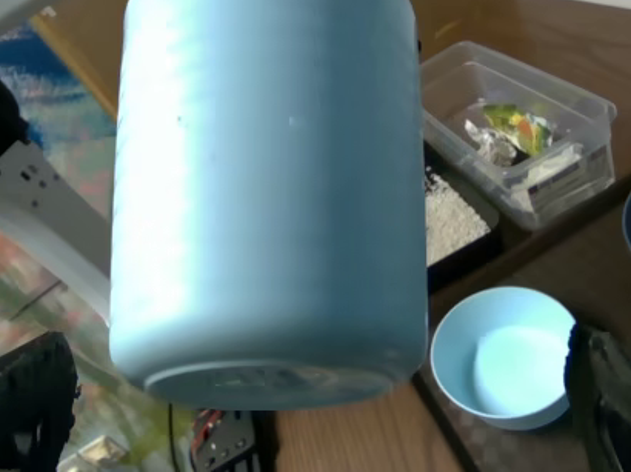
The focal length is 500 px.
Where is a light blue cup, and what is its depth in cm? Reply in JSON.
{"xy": [504, 332], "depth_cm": 45.1}
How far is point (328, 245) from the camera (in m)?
0.08
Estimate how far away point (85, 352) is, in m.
1.22
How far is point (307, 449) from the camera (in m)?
0.48
